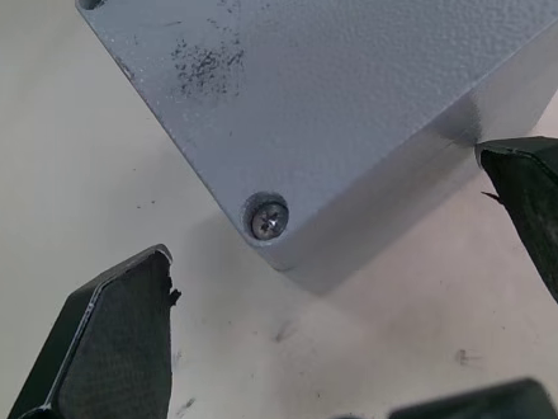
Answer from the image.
**Question:** Camera distance of the surface at (x=376, y=263), in centimetres? Leave out the unit.
**Answer:** 12.6

**Question:** what is distance of the surface at (x=364, y=137) to the camera
Report lengths in centimetres. Leave out the unit.
**Answer:** 7.7

**Question:** is the camera less than 3 cm away from the surface at (x=113, y=375)
**Answer:** No

**Question:** I want to know how far the surface at (x=133, y=300) is from the camera. Report lengths in centimetres. Leave out the unit.
**Answer:** 8.8

